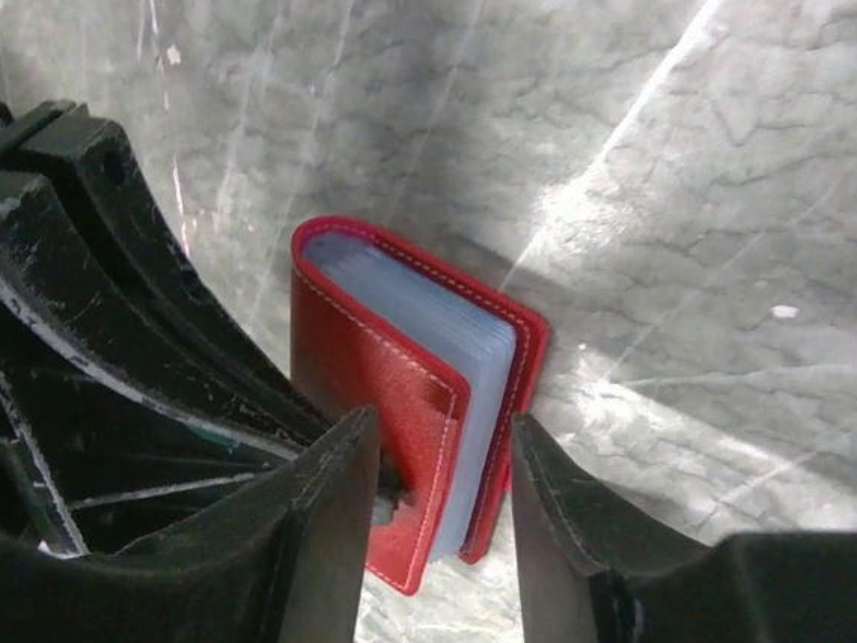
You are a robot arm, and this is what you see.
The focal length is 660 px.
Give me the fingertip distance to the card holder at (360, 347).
about 3.7 cm
